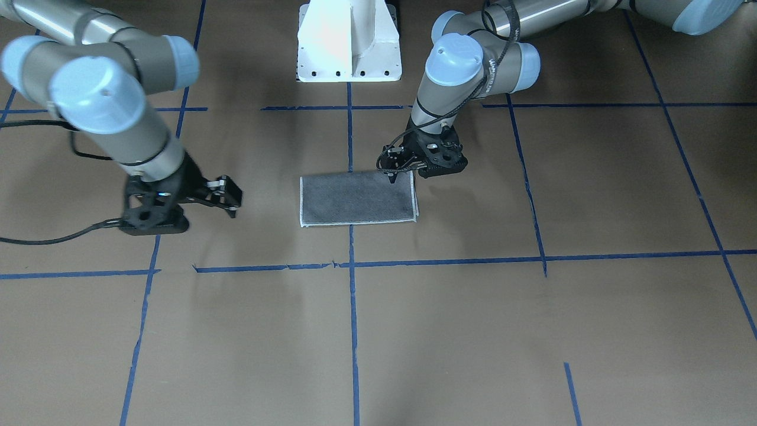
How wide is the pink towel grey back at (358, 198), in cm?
11.6
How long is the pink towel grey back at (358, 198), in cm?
25.0
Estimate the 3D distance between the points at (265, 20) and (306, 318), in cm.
81.1
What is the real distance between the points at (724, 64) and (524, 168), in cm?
70.5
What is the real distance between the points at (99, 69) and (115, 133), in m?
0.066
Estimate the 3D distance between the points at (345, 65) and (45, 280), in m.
0.781
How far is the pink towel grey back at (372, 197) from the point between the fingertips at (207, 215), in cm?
34.0
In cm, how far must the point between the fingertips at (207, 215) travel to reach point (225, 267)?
15.5
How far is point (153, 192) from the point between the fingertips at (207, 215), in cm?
17.7
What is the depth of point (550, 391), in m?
0.747
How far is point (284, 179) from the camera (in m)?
0.913
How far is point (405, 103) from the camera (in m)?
1.008
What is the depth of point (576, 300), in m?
0.821
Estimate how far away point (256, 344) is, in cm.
76.6
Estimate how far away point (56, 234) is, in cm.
84.2
